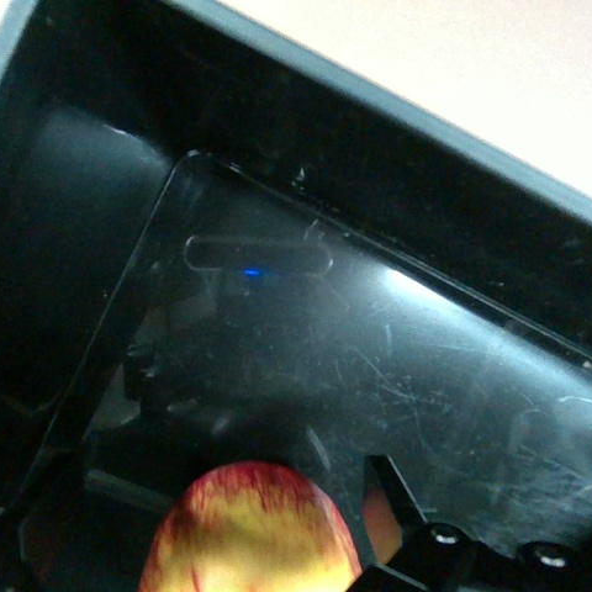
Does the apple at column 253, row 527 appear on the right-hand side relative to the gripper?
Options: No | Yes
Yes
